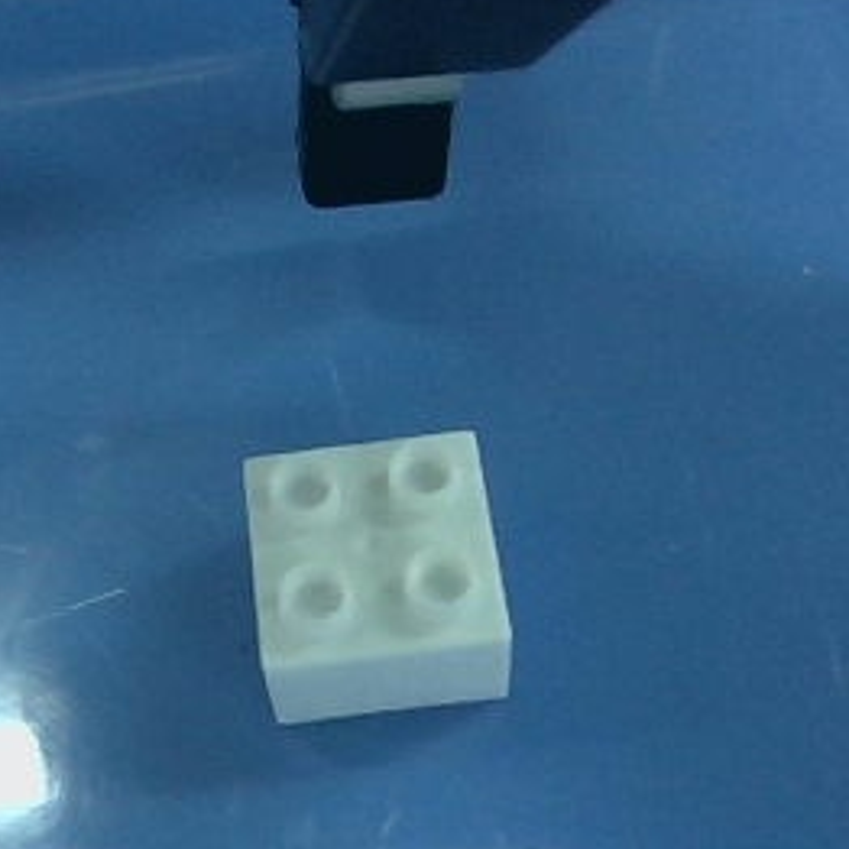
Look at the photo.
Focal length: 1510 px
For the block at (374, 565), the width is 3.1 centimetres.
